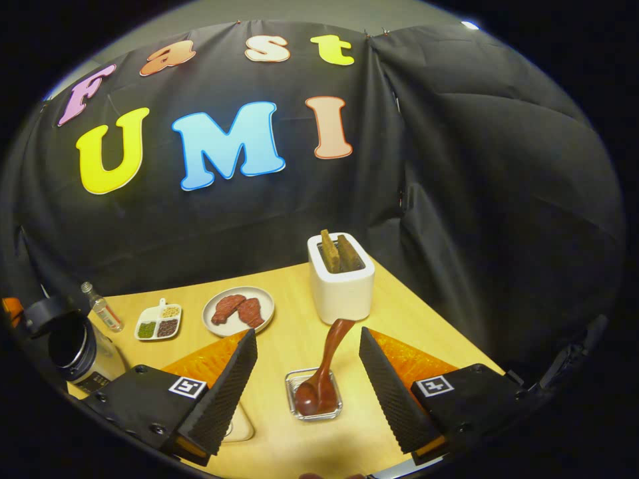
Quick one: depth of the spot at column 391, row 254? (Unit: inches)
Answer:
About 36.7 in from the camera.
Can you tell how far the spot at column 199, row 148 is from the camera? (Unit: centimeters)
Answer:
Roughly 53.8 cm.
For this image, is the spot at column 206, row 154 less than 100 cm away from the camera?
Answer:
yes
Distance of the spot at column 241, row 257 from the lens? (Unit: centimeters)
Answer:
72.1 cm from the camera.
